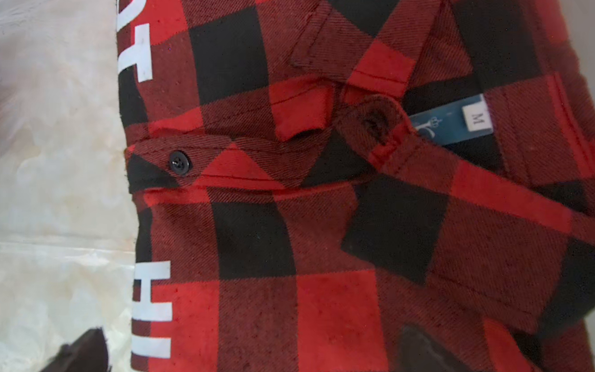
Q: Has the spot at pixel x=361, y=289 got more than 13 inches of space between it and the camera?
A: no
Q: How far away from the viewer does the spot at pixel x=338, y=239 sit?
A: 14.2 centimeters
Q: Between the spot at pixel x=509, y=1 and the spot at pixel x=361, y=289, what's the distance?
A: 13.2 centimeters
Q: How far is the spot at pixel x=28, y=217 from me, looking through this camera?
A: 20.0 centimeters
